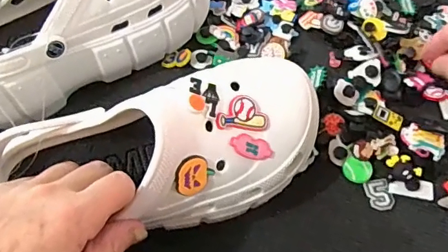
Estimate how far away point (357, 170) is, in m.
0.373
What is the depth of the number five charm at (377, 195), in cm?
37.0
